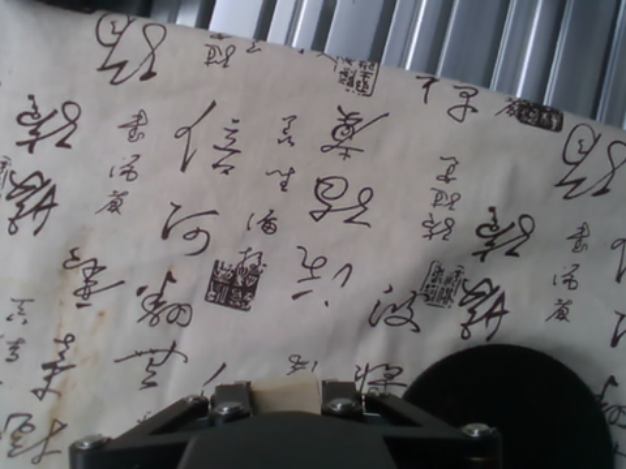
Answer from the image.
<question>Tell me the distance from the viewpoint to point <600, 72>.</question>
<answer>42.1 cm</answer>
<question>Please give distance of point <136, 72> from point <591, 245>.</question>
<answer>32.2 cm</answer>
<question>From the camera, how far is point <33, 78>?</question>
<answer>37.5 cm</answer>
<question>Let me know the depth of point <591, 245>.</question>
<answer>40.3 cm</answer>
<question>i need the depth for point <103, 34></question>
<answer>37.0 cm</answer>
